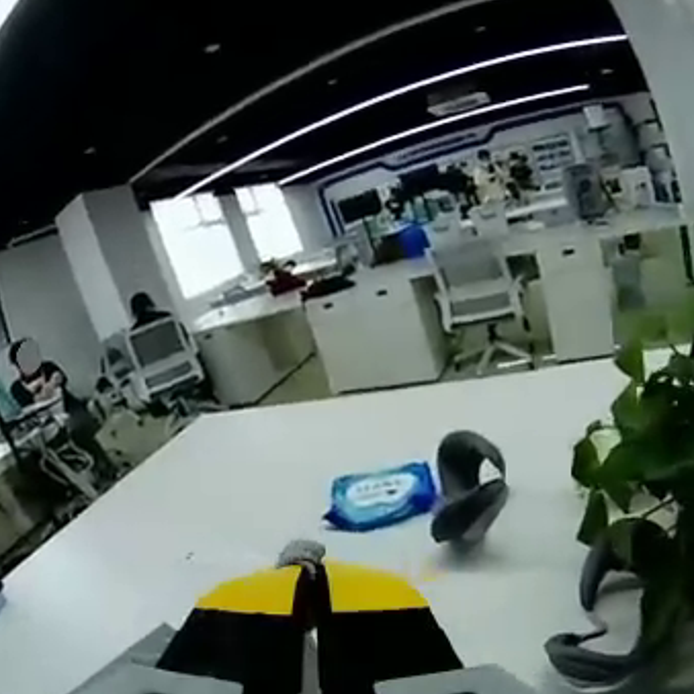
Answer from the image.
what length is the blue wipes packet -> 16.6 cm
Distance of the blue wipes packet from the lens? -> 64.2 cm
